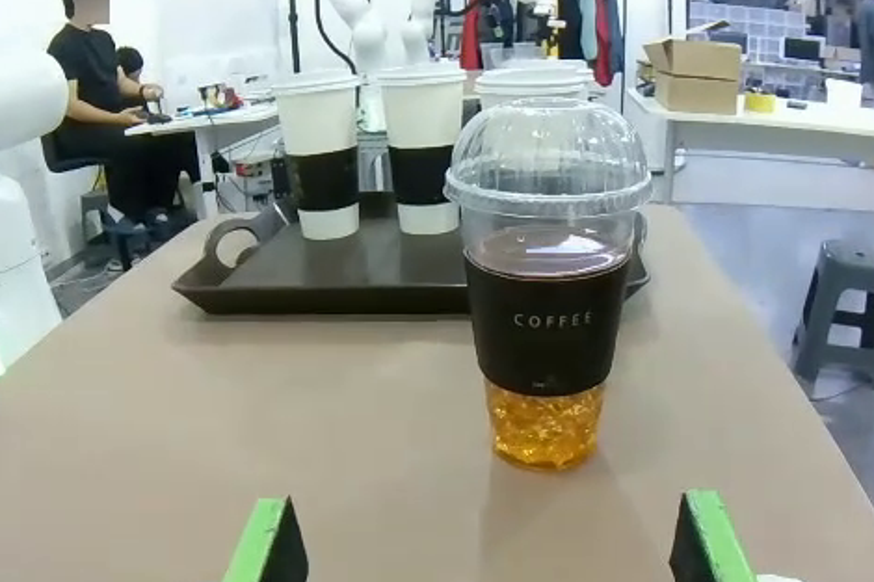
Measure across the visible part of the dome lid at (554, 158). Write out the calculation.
True size ≈ 8.2 cm
Endpoints: (454, 158), (646, 158)
Size in pixels = 646 - 454 = 192 px
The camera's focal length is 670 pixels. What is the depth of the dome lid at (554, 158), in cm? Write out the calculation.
Depth = focal length × true size / size in pixels = 670 × 8.2 / 192 = 28.6 cm
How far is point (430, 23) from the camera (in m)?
2.913
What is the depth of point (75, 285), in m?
3.063
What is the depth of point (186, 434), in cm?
37.2
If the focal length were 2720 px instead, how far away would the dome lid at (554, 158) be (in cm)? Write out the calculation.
Depth = focal length × true size / size in pixels = 2720 × 8.2 / 192 = 116.2 cm
